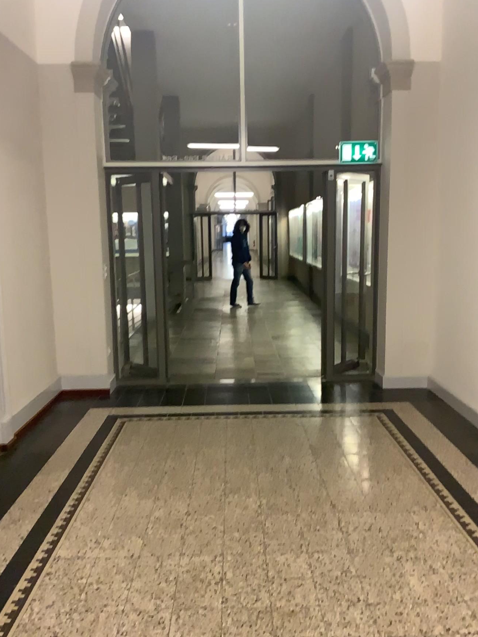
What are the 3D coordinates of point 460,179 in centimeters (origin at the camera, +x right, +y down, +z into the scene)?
(182, -114, 481)

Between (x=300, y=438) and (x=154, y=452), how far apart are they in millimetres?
1059

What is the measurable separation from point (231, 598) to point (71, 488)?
1444mm

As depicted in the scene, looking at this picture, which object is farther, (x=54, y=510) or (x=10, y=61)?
(x=10, y=61)

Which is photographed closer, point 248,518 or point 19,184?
point 248,518

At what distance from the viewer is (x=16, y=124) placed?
15.0ft

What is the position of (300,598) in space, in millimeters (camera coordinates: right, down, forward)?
(255, 1162, 2446)

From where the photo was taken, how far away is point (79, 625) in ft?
7.56

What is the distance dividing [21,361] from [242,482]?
2059 mm

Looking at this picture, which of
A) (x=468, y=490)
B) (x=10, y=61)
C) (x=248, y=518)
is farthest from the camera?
(x=10, y=61)

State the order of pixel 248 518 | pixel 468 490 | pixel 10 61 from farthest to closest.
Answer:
1. pixel 10 61
2. pixel 468 490
3. pixel 248 518

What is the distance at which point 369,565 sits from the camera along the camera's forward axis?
268cm

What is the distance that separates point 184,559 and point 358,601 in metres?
0.81

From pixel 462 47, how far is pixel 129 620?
15.4ft

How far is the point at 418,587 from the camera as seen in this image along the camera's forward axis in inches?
98.7

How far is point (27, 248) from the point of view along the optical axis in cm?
483

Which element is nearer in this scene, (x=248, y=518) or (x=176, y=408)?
(x=248, y=518)

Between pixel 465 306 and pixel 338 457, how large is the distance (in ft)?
5.79

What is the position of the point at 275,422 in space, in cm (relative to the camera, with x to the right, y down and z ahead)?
(29, 82, 467)

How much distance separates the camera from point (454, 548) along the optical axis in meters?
2.81

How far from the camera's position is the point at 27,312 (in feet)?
15.6

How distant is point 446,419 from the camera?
4.64m

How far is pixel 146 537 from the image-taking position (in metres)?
2.94
